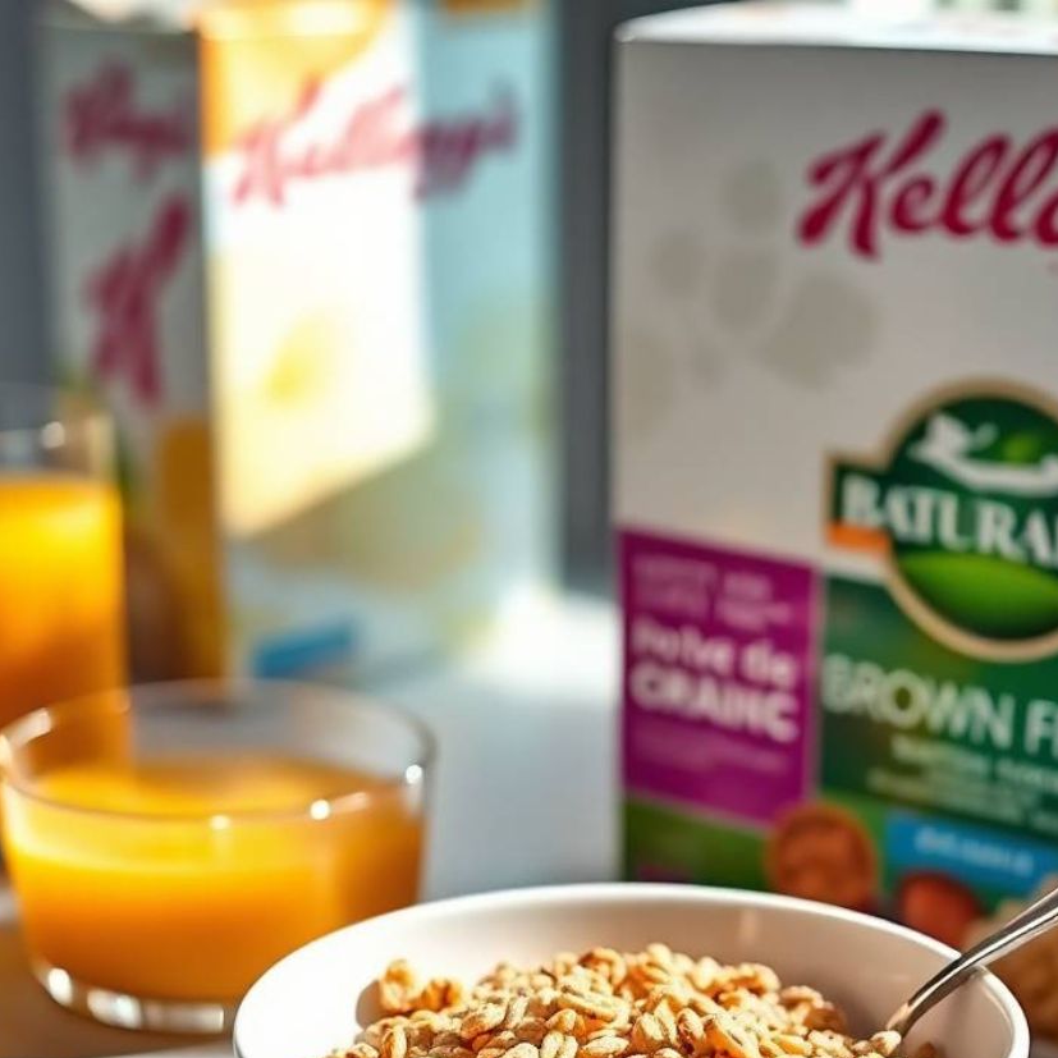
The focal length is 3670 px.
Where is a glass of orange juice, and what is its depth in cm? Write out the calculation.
Location: (201, 838)
Opposite edges: (17, 891), (427, 770)
Size in pixels = sqrt((427 - 17)**2 + (891 - 770)**2) = 427 px
Actual size ~ 10.3 cm
Distance from the camera = focal length * actual size / size in pixels = 3670 * 10.3 / 427 = 88.5 cm
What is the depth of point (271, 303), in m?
1.065
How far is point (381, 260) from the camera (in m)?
1.098
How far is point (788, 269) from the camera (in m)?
0.867
